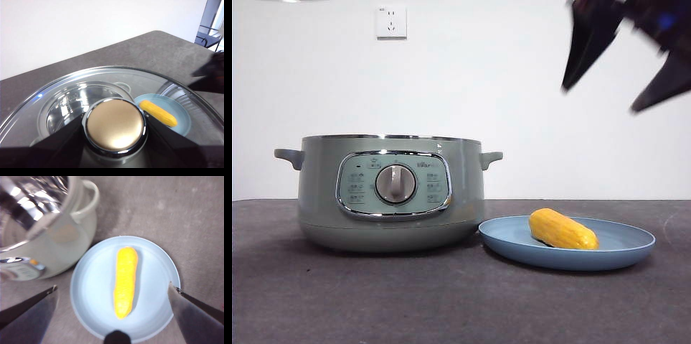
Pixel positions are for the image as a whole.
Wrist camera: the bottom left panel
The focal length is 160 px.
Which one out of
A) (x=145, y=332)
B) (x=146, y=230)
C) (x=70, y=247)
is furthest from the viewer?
(x=146, y=230)

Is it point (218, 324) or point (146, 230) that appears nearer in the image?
point (218, 324)

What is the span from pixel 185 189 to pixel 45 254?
0.345 m

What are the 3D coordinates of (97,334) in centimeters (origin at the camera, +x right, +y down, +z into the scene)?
(-2.8, 12.3, 26.1)

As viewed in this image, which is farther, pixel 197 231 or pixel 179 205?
pixel 179 205

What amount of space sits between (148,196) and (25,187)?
278 mm

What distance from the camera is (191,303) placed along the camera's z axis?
10.1 centimetres

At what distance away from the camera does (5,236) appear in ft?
1.106

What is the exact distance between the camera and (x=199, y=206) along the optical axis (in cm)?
35.3

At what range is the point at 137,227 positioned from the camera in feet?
1.178

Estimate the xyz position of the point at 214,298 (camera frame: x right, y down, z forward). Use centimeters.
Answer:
(17.3, 6.7, 27.4)

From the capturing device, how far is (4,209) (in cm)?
33.5

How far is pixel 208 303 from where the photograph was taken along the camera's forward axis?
27.2cm

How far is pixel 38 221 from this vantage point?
1.215 feet

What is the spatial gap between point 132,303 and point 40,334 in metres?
0.190

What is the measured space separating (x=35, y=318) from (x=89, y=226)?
0.751 feet

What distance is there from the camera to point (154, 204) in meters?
0.377
